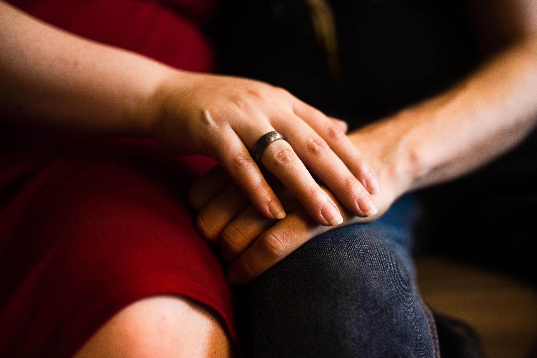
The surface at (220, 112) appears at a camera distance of 23.7 centimetres.
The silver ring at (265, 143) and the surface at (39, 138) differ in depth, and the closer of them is the silver ring at (265, 143).
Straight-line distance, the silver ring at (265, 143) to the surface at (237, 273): 8.1 centimetres.
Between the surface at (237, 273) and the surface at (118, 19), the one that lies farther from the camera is the surface at (118, 19).
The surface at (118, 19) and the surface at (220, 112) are 17.9 centimetres apart.
